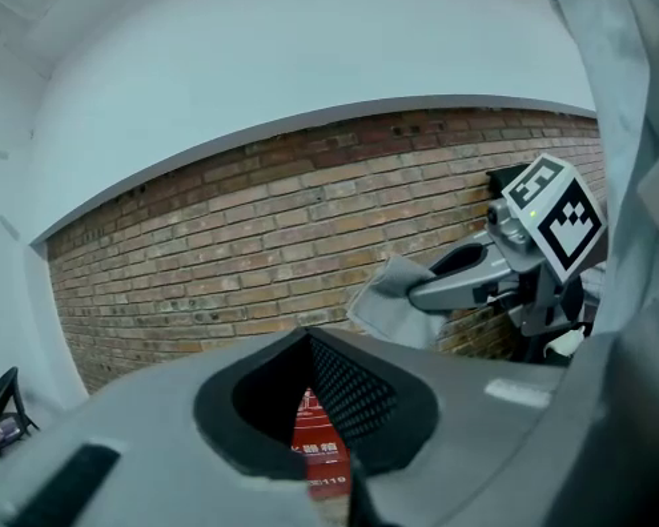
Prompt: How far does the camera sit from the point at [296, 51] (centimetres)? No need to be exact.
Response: Approx. 43 cm

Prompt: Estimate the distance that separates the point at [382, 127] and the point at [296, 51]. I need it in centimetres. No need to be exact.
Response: Approx. 41 cm

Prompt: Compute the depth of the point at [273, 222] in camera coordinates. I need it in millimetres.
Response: Approx. 656 mm

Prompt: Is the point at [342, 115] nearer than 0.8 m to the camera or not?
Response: Yes

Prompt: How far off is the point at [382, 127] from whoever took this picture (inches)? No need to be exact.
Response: Approx. 25 in

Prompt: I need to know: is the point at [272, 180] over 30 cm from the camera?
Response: Yes

